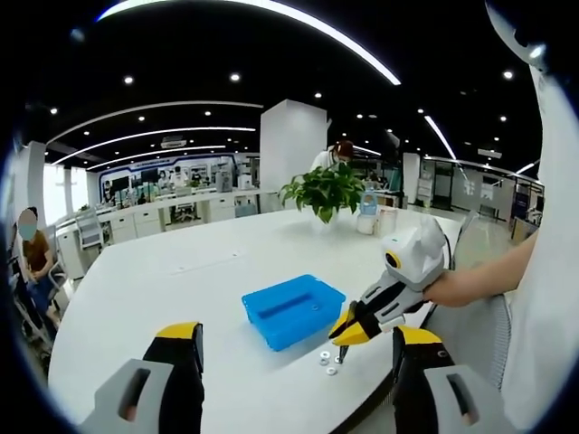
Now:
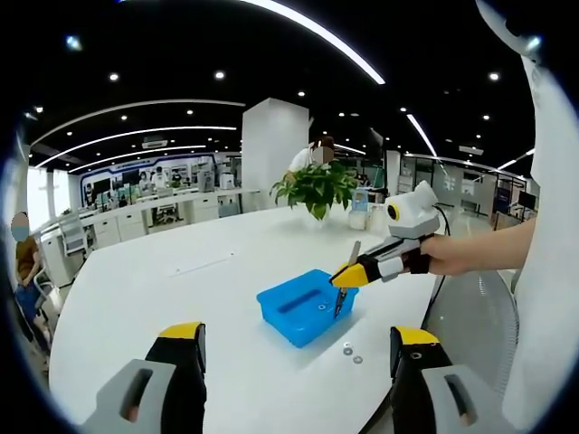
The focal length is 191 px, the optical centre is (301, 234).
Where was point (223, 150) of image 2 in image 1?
[243, 151]
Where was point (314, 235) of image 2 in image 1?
[320, 238]
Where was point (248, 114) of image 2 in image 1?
[266, 115]
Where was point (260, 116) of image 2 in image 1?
[277, 117]
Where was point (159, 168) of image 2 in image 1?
[178, 168]
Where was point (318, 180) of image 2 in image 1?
[325, 183]
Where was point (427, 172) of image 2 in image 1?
[446, 175]
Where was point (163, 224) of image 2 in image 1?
[180, 222]
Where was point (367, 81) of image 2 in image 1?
[382, 82]
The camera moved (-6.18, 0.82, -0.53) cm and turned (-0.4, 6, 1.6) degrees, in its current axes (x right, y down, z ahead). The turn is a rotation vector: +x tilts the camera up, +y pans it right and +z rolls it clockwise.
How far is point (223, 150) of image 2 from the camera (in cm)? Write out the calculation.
Match in image 1: (243, 151)
Lens distortion: too large to triangulate
Depth by eye ≈ 537.2 cm
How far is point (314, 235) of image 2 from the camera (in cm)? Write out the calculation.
Match in image 1: (320, 238)
Lens distortion: small
Corrected for the turn = (320, 238) rotated by (0.4, -6, -1.6) degrees = (300, 236)
Disparity in x = 300 - 314 = -14 px
Pixels from centre = 300 - 301 = -1 px
Depth = (focal length * move right - pixels from centre * move ahead) / disparity = (191 * (-6.18) - (-1) * (-0.53)) / (-14) = (-1180.38 - 0.53) / (-14) = -1180.91 / (-14) = 84.4 cm
